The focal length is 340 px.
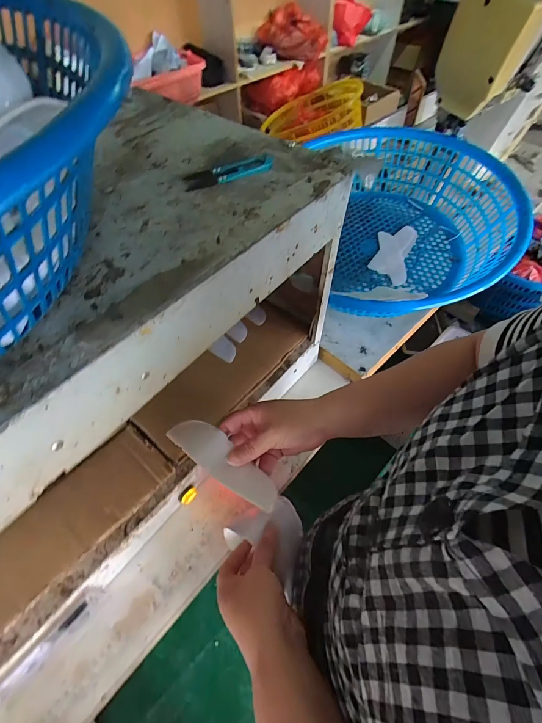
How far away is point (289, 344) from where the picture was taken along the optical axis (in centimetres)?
64.2

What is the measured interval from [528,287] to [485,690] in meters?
1.537

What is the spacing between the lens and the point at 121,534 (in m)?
0.446

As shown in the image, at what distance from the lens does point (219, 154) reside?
1.294ft

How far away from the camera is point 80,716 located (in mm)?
405

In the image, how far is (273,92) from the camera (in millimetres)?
2216

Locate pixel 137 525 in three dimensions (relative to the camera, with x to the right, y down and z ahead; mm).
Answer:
(-178, 219, 453)

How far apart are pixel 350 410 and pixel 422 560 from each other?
199 mm

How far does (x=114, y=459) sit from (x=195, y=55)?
1984 mm

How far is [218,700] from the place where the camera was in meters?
0.898

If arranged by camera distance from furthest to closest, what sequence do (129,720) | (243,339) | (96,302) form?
1. (129,720)
2. (243,339)
3. (96,302)

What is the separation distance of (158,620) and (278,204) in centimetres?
55.3

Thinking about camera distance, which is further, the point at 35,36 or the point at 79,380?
the point at 35,36

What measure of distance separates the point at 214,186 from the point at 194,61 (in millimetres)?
1816

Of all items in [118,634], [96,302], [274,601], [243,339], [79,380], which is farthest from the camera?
[243,339]

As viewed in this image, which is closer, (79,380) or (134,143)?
(79,380)

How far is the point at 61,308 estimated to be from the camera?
26.9cm

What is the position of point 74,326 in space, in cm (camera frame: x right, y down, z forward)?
(-14.9, -2.7, 25.8)

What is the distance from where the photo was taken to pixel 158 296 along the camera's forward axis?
26.9cm

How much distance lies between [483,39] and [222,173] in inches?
22.38

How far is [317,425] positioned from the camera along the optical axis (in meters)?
0.370

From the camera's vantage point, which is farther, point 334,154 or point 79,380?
point 334,154

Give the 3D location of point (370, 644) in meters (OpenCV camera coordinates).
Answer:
(0.058, 0.167, 0.200)
